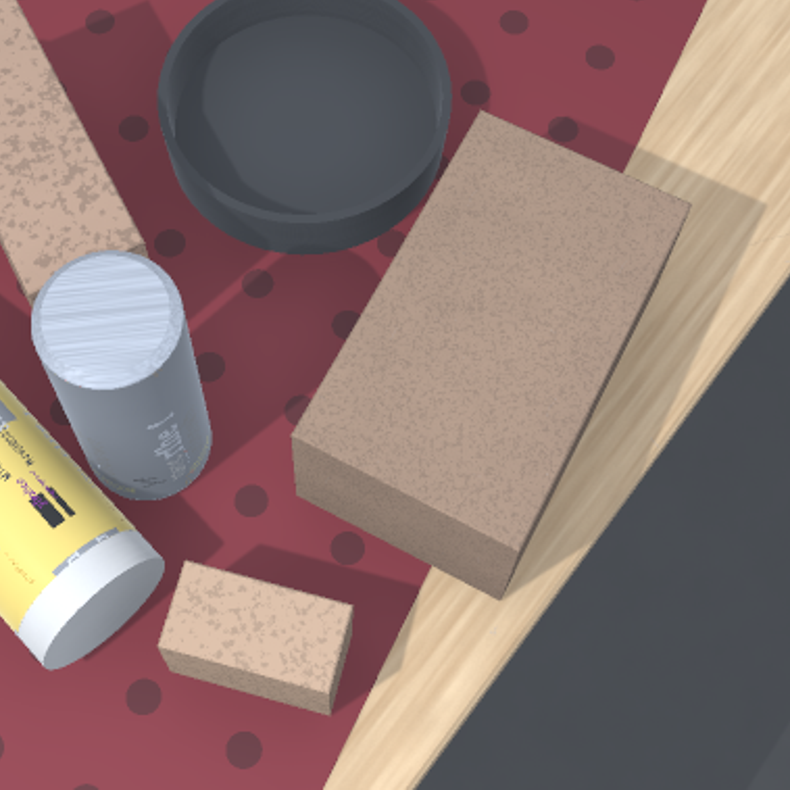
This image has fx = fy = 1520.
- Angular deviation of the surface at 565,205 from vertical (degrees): 90°
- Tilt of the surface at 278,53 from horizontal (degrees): 0°
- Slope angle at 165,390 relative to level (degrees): 90°
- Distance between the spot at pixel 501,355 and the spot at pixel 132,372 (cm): 14.7 centimetres
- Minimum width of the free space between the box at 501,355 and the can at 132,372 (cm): 4.0 centimetres
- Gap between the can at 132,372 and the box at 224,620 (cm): 4.1 centimetres
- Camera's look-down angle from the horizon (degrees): 69°
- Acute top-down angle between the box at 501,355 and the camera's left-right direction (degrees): 63°
